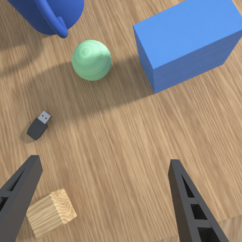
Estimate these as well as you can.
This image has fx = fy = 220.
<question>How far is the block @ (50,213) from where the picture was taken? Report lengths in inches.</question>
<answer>approximately 8.1 inches</answer>
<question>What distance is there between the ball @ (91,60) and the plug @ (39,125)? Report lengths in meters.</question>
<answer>approximately 0.099 meters</answer>
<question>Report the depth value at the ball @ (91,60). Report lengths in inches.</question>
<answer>approximately 8.5 inches</answer>
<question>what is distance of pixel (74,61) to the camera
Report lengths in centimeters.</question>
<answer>approximately 22.3 centimeters</answer>
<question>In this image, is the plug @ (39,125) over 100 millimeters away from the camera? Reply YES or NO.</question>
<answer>YES</answer>
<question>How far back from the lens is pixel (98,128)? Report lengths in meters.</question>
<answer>approximately 0.244 meters</answer>
